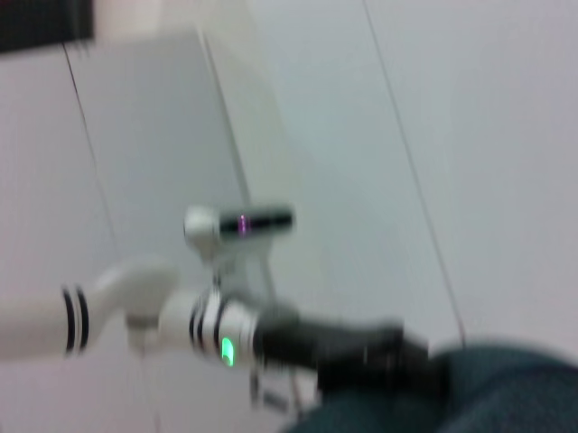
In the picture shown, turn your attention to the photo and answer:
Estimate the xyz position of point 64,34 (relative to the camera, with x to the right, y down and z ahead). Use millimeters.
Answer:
(-1312, -1046, 3142)

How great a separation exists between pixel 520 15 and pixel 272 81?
1.935 feet

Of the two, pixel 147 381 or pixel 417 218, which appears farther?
pixel 147 381

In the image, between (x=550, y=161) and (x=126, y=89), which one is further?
(x=126, y=89)

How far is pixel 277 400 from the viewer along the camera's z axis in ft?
4.060

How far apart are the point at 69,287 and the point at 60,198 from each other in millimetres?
202

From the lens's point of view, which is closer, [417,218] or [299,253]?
[417,218]

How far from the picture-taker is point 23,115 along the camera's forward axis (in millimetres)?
1248

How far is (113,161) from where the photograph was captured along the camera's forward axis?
1.278 metres

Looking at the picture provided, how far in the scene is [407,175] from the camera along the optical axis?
0.730 metres

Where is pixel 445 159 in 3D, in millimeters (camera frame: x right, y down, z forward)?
(180, -71, 655)

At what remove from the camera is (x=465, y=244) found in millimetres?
661

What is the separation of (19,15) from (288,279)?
2.831 meters

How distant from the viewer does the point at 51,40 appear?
315.6cm

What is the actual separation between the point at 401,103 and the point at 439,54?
9.5cm

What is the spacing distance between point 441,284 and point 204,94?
0.855m

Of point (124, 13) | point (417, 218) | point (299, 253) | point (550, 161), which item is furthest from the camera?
point (124, 13)

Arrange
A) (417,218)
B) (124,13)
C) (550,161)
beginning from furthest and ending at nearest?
(124,13)
(417,218)
(550,161)

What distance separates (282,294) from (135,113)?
1.822 ft

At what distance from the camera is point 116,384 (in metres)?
1.174

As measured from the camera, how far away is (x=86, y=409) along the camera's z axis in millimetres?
1151

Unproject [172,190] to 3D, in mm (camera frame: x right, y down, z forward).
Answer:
(-292, -65, 1298)

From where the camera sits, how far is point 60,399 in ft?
3.747
